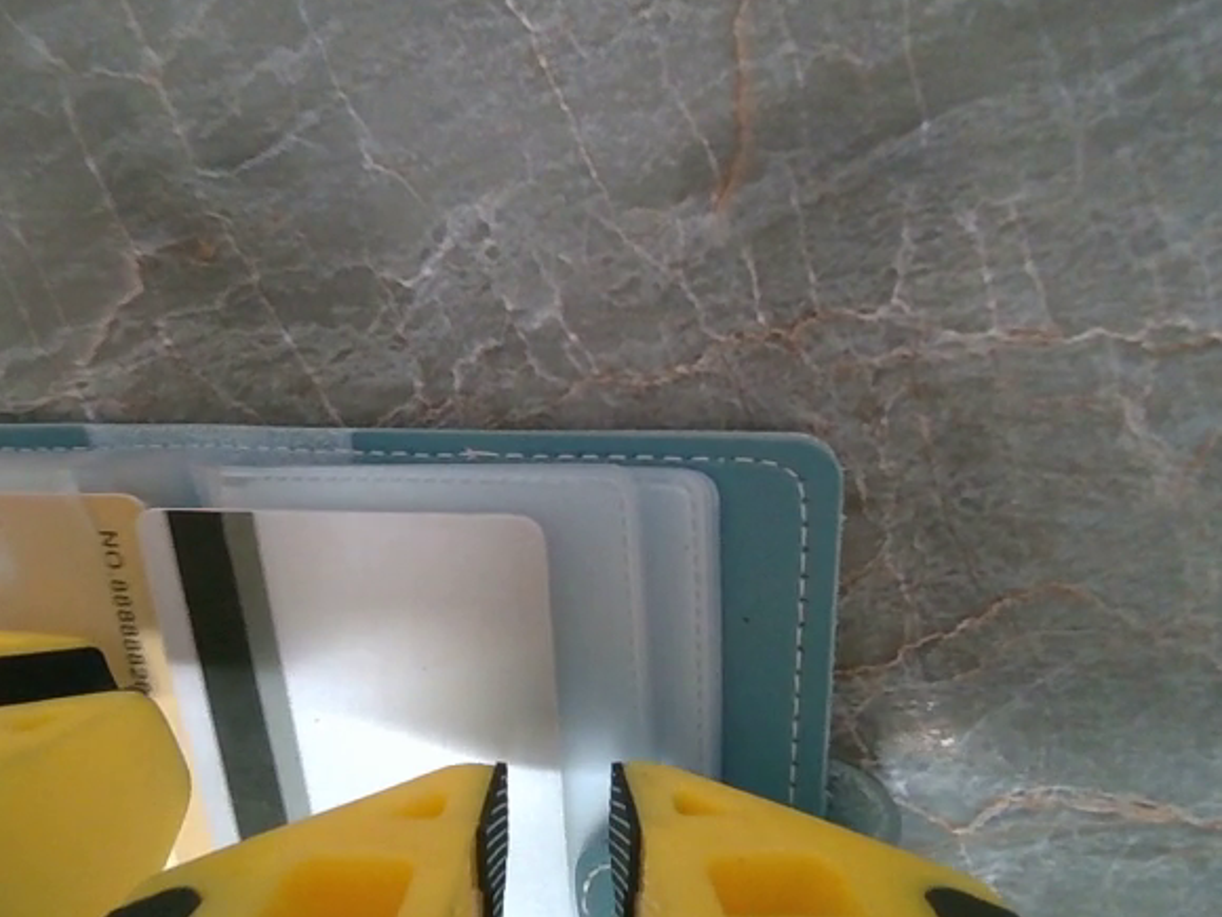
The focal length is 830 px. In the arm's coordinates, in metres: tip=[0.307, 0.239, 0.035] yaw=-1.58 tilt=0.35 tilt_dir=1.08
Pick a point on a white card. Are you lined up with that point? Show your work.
White card: pixel (401, 620)
Spot straight below the gripper: (585, 747)
Gap right in the image: about -0.023 m
Gap up in the image: about 0.015 m
Image right, in the arm's axes = (cos(yaw), sin(yaw)) = (cos(-1.58), sin(-1.58)) = (-0.009, -1.000)
Image up, in the arm's axes = (-sin(yaw), cos(yaw)) = (1.000, -0.009)
Move = gap right * image right + gap up * image up = -0.023 * (-0.009, -1.000) + 0.015 * (1.000, -0.009) = (0.015, 0.023) m
New position = tip + move = (0.307, 0.239) + (0.015, 0.023) = (0.322, 0.262) m
Distance to move = sqrt(0.015^2 + 0.023^2) = 0.027 m
Lined up (within 0.02 m)? 0.027 >= 0.02, so no
